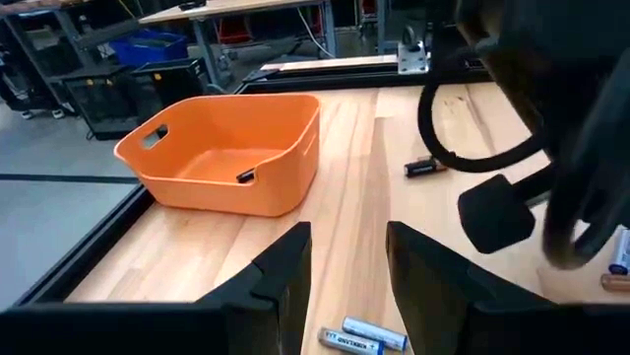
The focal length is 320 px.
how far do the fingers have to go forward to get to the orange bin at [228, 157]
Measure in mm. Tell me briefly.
Around 321 mm to go.
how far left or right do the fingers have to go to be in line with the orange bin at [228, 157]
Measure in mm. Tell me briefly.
Looks like 132 mm left.
